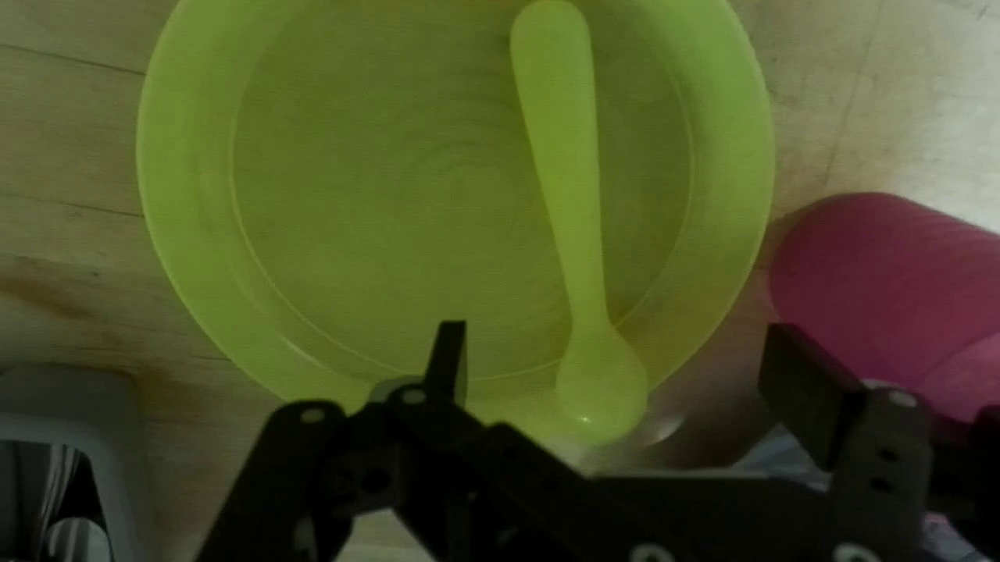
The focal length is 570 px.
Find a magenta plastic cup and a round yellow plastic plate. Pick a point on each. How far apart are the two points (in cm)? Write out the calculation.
Magenta plastic cup: pixel (898, 289), depth ≈ 15.3 cm
Round yellow plastic plate: pixel (351, 196), depth ≈ 18.6 cm
Offset across the image ≈ 15.7 cm
Depth offset = 18.6 - 15.3 = 3.3 cm
Distance = sqrt(offset across the image^2 + depth offset^2) = sqrt(15.7^2 + 3.3^2) = 16.0 cm
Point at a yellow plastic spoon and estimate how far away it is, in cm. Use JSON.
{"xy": [577, 227], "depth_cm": 19.0}
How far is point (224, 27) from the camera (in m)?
0.149
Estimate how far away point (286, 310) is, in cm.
20.4
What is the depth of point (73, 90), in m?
0.165
